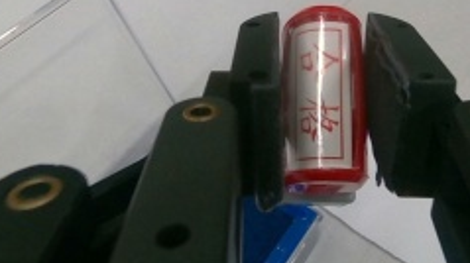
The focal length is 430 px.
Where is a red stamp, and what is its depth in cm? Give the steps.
Location: (323, 95)
Endpoints: (321, 6), (325, 200)
Size in pixels = sqrt((325 - 321)**2 + (200 - 6)**2) = 194 px
Actual size ~ 4.9 cm
Distance = focal length * actual size / size in pixels = 430 * 4.9 / 194 = 10.9 cm
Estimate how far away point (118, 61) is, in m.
0.250
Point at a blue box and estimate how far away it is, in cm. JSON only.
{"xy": [274, 246], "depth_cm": 18.8}
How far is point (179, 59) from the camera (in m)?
0.254
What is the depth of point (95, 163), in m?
0.215
